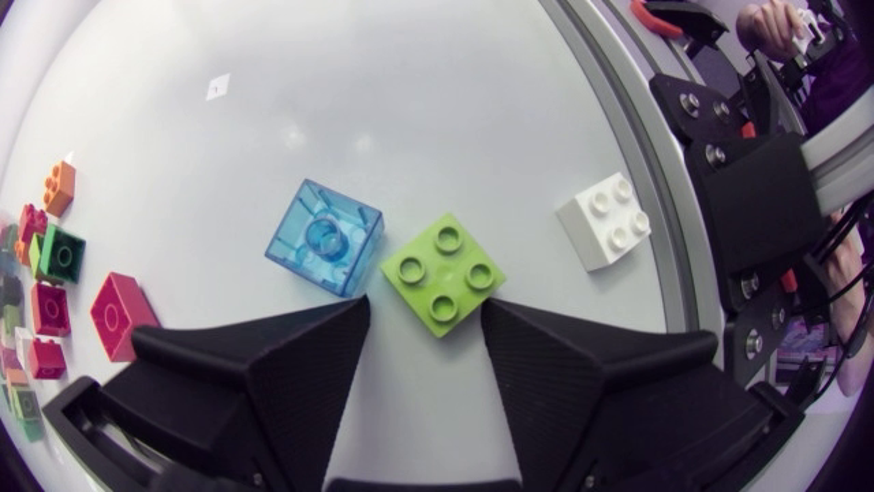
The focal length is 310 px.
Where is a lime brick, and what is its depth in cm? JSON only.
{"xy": [444, 275], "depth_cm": 10.1}
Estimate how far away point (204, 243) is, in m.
0.117
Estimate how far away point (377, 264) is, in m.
0.121
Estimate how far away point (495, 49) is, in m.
0.159
